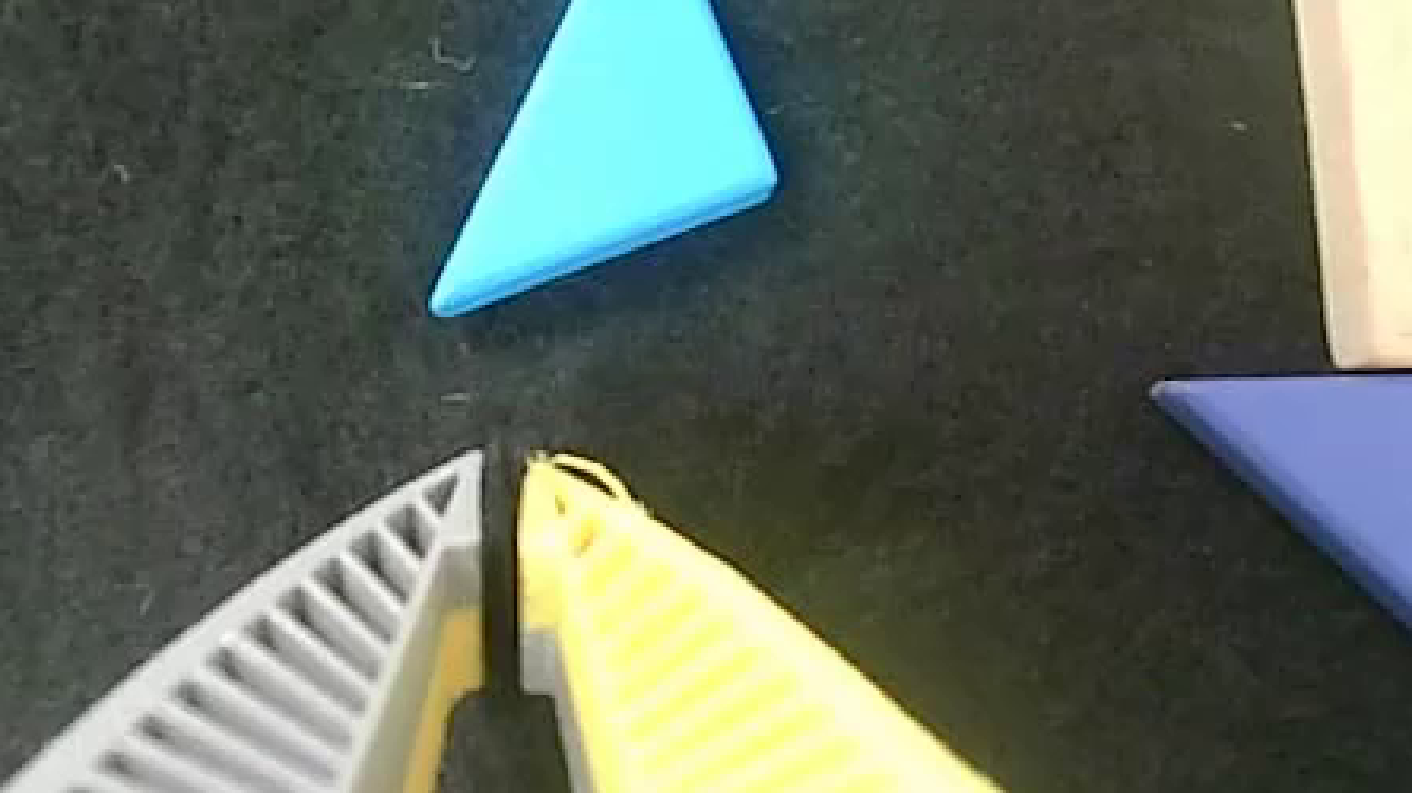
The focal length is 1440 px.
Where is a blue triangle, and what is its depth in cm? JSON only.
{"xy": [617, 118], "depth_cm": 13.2}
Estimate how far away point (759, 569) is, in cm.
13.4
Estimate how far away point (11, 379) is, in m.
0.14
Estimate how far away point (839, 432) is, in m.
0.13
